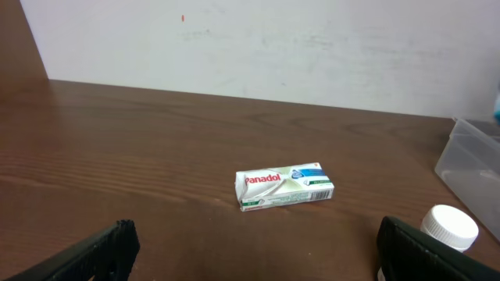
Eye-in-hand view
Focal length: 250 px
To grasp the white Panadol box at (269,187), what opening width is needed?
1.9 inches
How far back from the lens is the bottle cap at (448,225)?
7.0 inches
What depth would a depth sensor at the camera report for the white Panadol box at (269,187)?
12.5 inches
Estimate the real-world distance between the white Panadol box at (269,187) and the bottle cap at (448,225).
7.2 inches
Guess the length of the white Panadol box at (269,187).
4.8 inches
